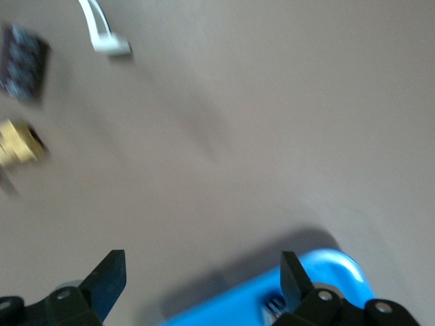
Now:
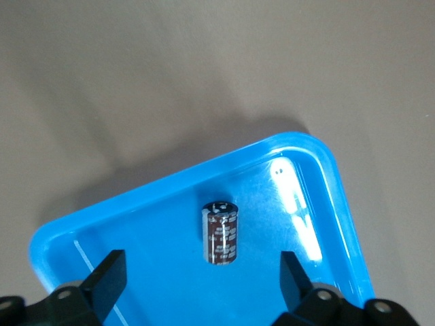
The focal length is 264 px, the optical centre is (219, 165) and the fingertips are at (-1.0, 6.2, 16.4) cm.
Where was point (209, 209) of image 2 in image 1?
[266, 305]
